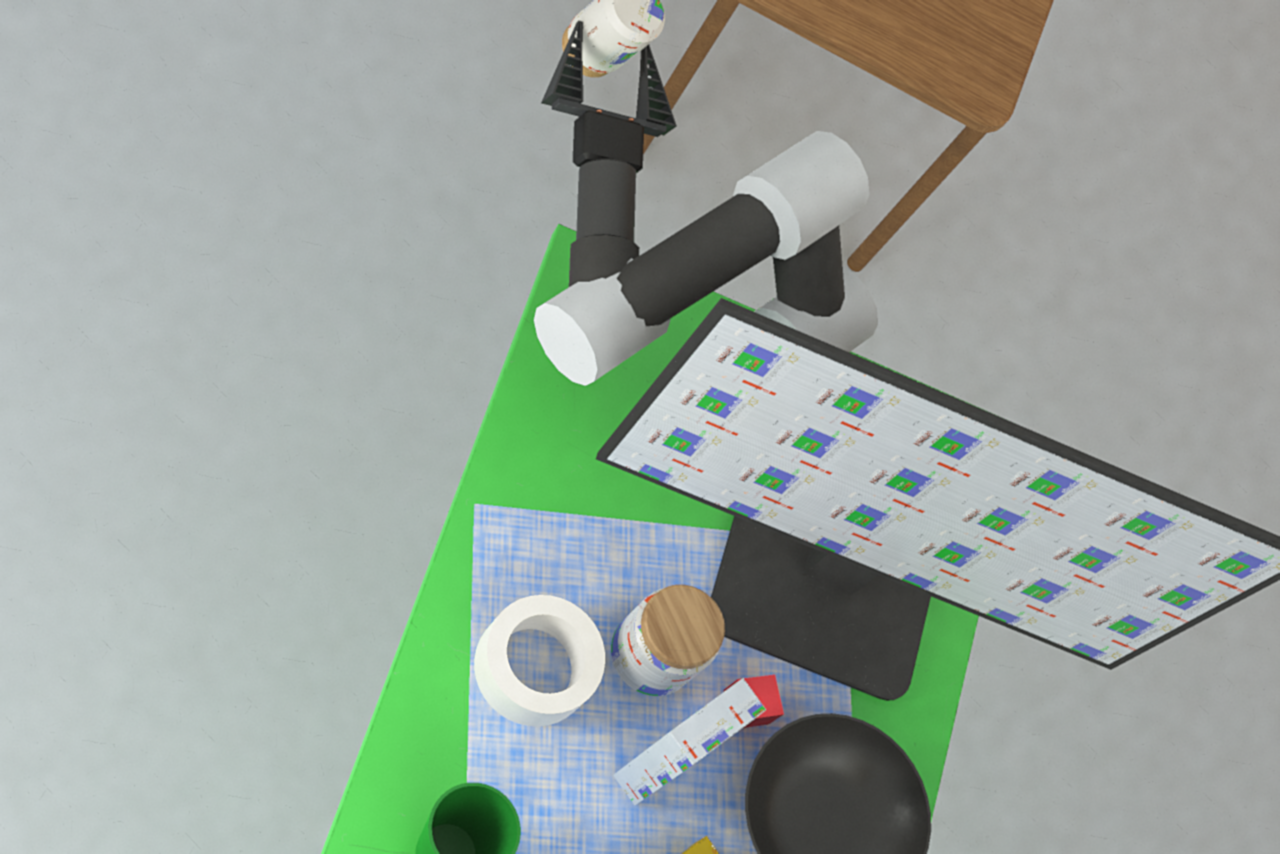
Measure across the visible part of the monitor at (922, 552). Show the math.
Actual span ~ 55.4 cm
Edges: (620, 423), (1149, 649)
Span in the image = sqrt((1149 - 620)**2 + (649 - 423)**2) = 575 px
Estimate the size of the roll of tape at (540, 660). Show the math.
Actual span ~ 12.2 cm
Edges: (497, 711), (582, 611)
Span in the image = sqrt((582 - 497)**2 + (711 - 611)**2) = 131 px
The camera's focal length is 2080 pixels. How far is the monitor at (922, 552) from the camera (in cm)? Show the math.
Distance = focal length * actual span / span in the image = 2080 * 55.4 / 575 = 200.4 cm
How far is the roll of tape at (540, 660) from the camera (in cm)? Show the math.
Distance = focal length * actual span / span in the image = 2080 * 12.2 / 131 = 193.7 cm
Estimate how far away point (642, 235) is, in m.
3.096
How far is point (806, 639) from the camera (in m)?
2.048
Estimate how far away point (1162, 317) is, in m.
3.343
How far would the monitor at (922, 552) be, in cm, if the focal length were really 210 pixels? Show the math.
Distance = focal length * actual span / span in the image = 210 * 55.4 / 575 = 20.2 cm
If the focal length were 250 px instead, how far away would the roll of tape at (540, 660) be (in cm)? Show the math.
Distance = focal length * actual span / span in the image = 250 * 12.2 / 131 = 23.3 cm
